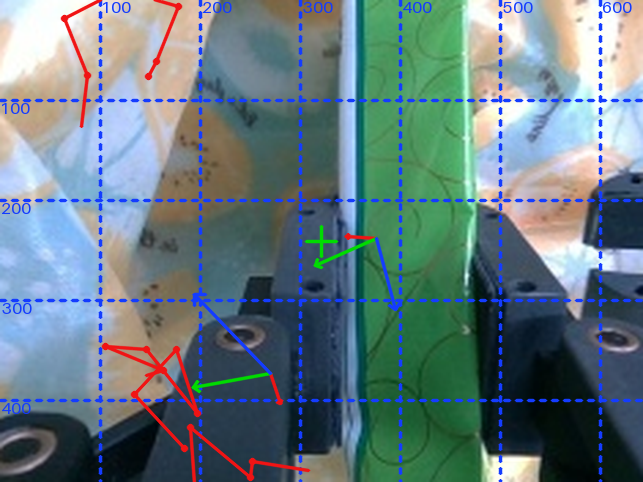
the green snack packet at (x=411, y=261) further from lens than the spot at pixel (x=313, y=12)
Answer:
No.
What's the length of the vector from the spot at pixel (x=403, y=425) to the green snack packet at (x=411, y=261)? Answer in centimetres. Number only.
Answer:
2.4
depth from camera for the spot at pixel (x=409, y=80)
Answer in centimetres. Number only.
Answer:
9.7
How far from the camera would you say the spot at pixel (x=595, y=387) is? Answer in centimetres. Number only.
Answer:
6.5
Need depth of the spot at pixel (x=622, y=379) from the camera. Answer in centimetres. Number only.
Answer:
6.5
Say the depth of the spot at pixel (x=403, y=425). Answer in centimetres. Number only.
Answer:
8.6
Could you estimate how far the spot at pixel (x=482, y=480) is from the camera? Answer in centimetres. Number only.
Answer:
8.4
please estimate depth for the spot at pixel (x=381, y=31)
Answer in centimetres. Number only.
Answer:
10.0
